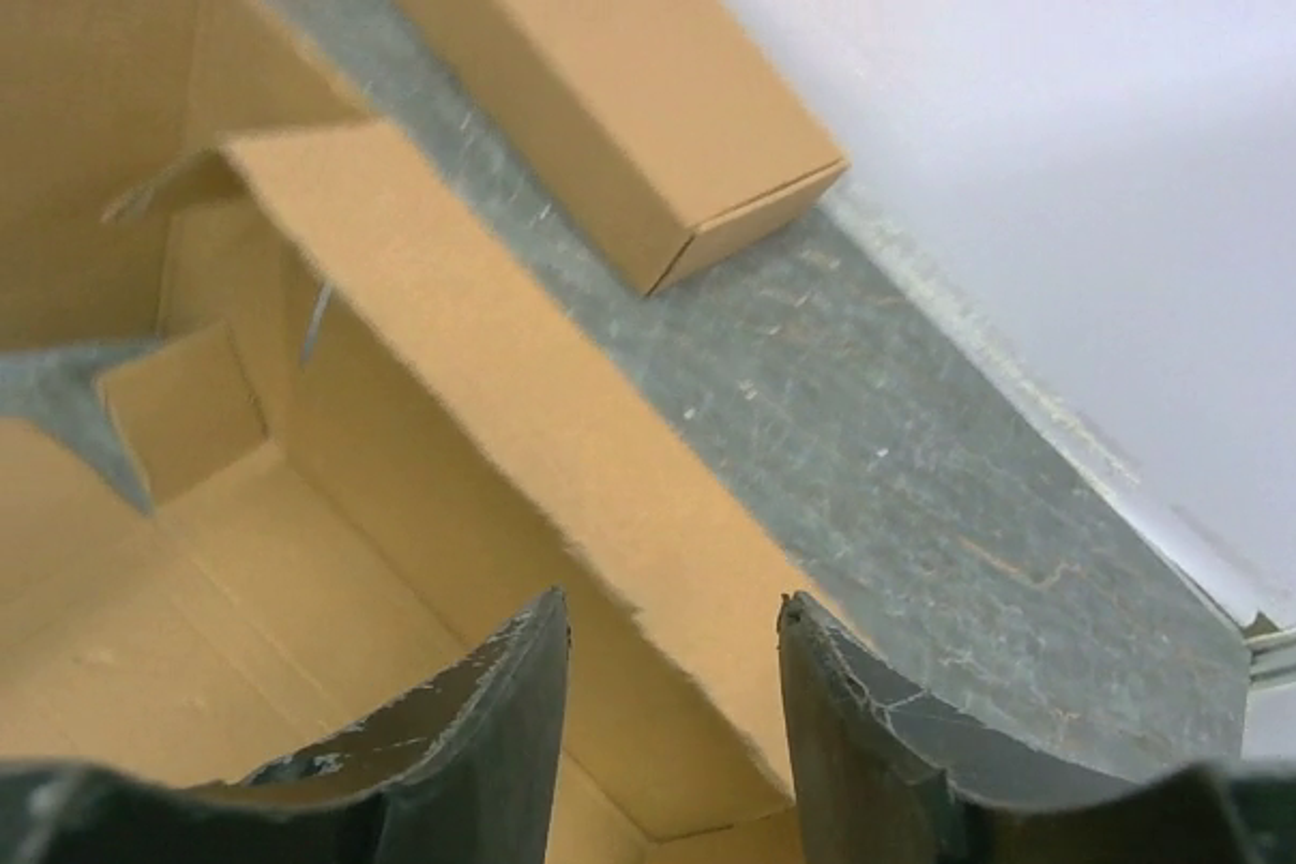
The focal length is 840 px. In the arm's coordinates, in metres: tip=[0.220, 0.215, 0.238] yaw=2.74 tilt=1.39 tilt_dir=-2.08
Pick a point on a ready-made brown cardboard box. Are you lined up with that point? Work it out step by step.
Ready-made brown cardboard box: pixel (378, 440)
Going straight down, the gripper lands at: (389, 794)
Offset right in the picture ≈ -0.035 m
Offset up in the picture ≈ 0.122 m
Picture right, in the arm's axes = (cos(yaw), sin(yaw)) = (cos(2.74), sin(2.74)) = (-0.920, 0.391)
Picture up, in the arm's axes = (-sin(yaw), cos(yaw)) = (-0.391, -0.920)
Move = offset right · picture right + offset up · picture up = -0.035 · (-0.920, 0.391) + 0.122 · (-0.391, -0.920) = (-0.016, -0.126) m
Target = tip + move = (0.220, 0.215) + (-0.016, -0.126) = (0.204, 0.089) m
Distance to move = √((-0.016)² + (-0.126)²) = 0.127 m
Lined up (within 0.02 m)? 0.127 ≥ 0.02, so no
